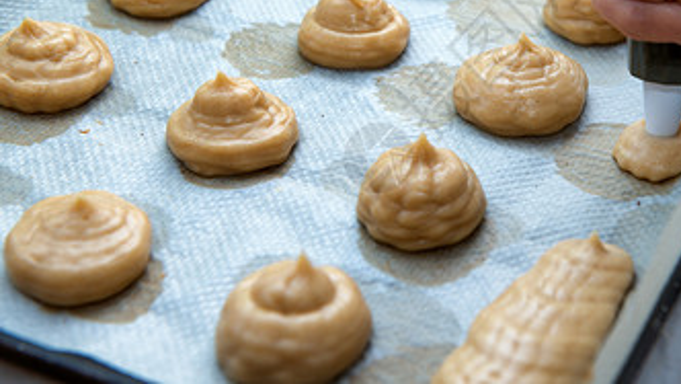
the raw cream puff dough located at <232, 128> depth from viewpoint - 50.2 cm
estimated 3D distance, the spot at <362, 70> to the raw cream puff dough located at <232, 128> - 6.7 cm
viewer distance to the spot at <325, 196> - 49.0 cm
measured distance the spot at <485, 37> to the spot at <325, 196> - 10.7 cm
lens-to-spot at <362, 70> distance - 55.1 cm
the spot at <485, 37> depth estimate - 56.4 cm
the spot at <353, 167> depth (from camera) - 50.2 cm
